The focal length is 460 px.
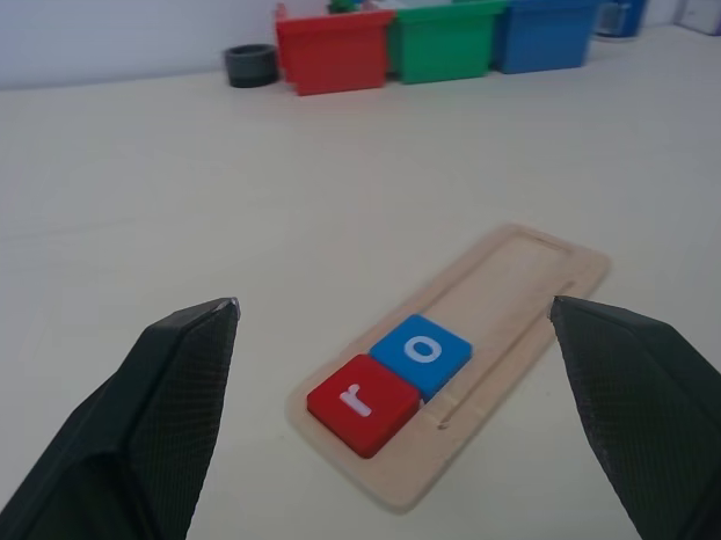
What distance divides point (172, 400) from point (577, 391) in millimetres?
77

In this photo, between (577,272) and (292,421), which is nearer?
(292,421)

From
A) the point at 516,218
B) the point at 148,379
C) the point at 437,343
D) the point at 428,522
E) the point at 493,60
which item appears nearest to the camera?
the point at 148,379

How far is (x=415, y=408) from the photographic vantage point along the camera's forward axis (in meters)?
0.176

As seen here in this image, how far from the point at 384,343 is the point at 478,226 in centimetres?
12.7

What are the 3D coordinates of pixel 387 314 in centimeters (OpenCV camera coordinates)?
(1.4, 2.2, 23.1)

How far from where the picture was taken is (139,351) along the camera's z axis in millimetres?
72

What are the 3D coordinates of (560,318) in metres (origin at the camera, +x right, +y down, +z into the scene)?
(0.044, 0.011, 0.103)

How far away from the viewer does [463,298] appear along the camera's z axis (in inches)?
9.23

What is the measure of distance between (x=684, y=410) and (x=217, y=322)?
7.8 cm

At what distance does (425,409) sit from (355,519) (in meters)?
0.047

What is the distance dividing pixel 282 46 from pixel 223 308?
494 millimetres

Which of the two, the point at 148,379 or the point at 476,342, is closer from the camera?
the point at 148,379

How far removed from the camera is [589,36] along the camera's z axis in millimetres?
550

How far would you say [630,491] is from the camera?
0.248ft

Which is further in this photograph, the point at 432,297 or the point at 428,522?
the point at 432,297

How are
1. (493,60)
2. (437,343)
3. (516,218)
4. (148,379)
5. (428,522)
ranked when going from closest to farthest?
1. (148,379)
2. (428,522)
3. (437,343)
4. (516,218)
5. (493,60)

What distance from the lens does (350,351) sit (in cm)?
21.2

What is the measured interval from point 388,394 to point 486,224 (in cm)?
15.2

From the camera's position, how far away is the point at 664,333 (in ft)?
0.244

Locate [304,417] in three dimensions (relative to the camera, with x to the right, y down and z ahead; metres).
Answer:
(-0.022, 0.058, 0.182)

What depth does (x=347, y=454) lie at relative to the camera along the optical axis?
16.6cm

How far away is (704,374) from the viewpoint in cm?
6.6
